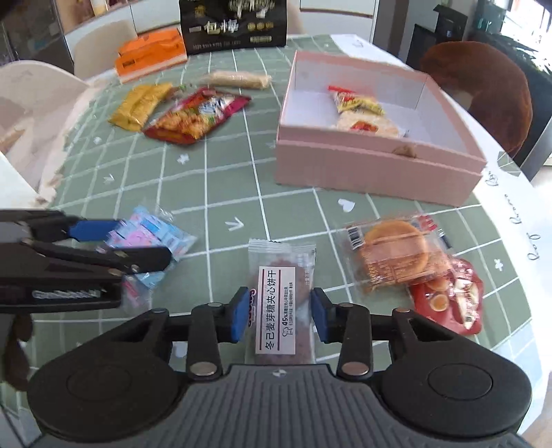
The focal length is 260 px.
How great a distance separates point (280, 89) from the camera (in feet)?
1.14

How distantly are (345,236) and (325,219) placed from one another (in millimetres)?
23

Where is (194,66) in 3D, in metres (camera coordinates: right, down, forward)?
(-0.169, -0.331, 0.412)

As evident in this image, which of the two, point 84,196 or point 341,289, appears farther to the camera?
point 84,196

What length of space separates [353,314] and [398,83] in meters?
0.36

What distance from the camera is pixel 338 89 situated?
319 mm

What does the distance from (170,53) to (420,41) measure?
84.61 inches

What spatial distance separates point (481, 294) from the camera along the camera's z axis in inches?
6.44

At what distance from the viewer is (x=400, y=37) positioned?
6.843 ft

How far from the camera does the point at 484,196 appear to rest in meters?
0.24

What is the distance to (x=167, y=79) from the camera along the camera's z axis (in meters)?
0.39

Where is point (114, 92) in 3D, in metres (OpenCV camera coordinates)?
(-0.336, -0.286, 0.386)

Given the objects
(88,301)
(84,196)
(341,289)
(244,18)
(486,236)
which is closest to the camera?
(88,301)

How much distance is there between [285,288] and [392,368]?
84 mm

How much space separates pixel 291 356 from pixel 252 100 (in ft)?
1.08

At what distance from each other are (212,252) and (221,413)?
16.5cm

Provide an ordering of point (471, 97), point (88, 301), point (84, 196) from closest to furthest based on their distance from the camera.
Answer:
point (88, 301)
point (84, 196)
point (471, 97)

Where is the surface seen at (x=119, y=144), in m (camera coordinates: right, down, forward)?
(-0.216, -0.119, 0.285)

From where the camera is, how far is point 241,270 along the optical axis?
19.3cm

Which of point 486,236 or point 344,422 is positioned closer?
point 344,422

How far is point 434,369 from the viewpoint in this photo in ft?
0.16

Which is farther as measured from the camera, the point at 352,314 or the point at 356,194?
the point at 356,194

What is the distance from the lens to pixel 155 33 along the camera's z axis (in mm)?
374
